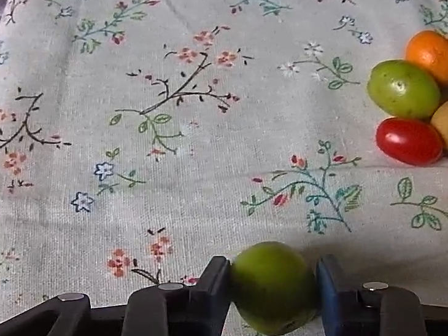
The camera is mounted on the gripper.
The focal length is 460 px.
Operator: To tow the green fruit at pixel x=400, y=88 further from the centre of the photo, which side of it should the rope be tied to, left or right?
Robot: right
Operator: Would the green fruit at pixel x=400, y=88 be right of centre in a horizontally flipped copy of this image?
Robot: no
